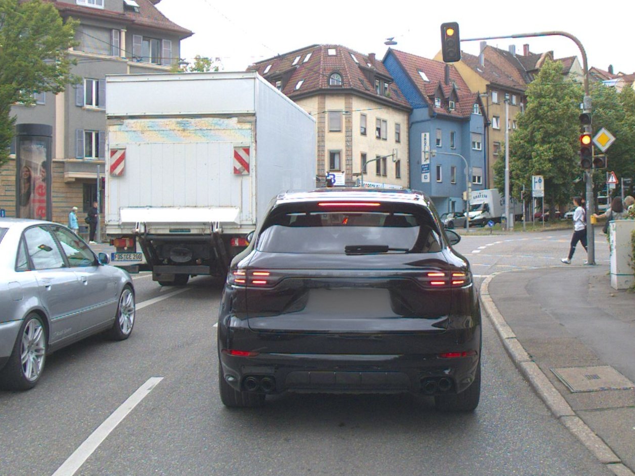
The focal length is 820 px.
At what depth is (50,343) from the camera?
7.33 metres

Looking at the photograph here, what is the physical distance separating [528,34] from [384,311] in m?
17.1

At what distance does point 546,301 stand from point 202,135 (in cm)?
589

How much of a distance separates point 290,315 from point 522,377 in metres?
2.89

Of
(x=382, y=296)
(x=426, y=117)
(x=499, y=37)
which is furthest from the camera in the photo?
(x=426, y=117)

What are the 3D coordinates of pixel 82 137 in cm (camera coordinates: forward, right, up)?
(5293, -1505, 614)

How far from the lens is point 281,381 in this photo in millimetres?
5633

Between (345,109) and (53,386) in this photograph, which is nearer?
(53,386)

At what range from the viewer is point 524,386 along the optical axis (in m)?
7.11

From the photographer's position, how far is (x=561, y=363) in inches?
298

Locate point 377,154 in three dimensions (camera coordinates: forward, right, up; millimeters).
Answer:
(73195, 5406, 7154)

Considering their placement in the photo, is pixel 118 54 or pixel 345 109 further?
pixel 345 109

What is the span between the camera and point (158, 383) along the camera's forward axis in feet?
23.6

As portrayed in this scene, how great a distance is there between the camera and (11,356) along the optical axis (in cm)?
652

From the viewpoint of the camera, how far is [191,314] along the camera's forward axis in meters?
11.6

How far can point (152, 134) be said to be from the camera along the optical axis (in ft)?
43.9

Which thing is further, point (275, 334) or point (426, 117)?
point (426, 117)

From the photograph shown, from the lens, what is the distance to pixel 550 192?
64065 mm

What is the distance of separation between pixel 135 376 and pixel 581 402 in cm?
383

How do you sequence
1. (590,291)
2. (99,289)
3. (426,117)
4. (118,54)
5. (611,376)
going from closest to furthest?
(611,376), (99,289), (590,291), (118,54), (426,117)

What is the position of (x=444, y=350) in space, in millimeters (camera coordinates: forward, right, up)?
(5533, 859, -724)

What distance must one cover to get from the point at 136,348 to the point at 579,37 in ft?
49.0

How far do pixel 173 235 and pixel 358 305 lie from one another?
29.0 feet
